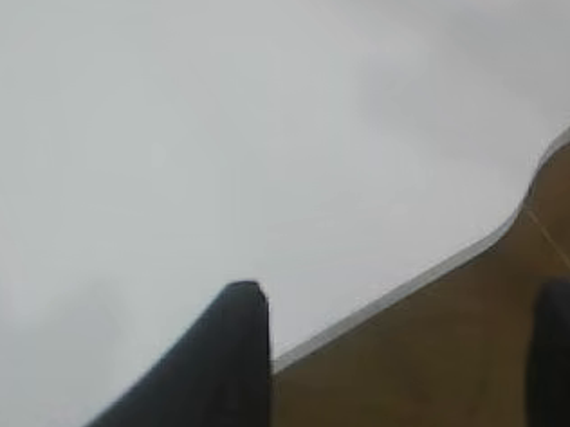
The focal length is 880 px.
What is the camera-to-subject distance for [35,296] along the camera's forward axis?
38.6cm

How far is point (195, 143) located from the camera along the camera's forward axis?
412 mm

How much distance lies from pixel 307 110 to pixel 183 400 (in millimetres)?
331

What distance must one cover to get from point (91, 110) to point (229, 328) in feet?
1.105

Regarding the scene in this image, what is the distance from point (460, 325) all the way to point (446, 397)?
90mm

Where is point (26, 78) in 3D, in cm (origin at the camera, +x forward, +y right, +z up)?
(43.7, -12.3, 6.5)

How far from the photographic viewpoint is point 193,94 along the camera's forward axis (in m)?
0.424

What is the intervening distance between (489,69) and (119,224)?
18.5 cm

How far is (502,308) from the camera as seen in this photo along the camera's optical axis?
111.3 cm

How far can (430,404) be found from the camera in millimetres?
1074

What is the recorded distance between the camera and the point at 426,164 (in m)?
0.395

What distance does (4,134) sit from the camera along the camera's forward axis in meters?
0.423

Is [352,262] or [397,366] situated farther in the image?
[397,366]

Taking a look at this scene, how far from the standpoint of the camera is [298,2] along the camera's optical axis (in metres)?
0.445

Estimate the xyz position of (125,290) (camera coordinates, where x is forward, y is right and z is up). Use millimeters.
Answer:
(383, -65, -31)

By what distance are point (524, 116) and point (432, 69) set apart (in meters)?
0.050

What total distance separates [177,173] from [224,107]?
0.040 m

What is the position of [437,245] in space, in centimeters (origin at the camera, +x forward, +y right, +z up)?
(37.7, 6.5, -1.4)

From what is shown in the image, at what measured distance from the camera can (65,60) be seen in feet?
1.445

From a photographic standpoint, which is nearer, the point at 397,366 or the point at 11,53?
the point at 11,53
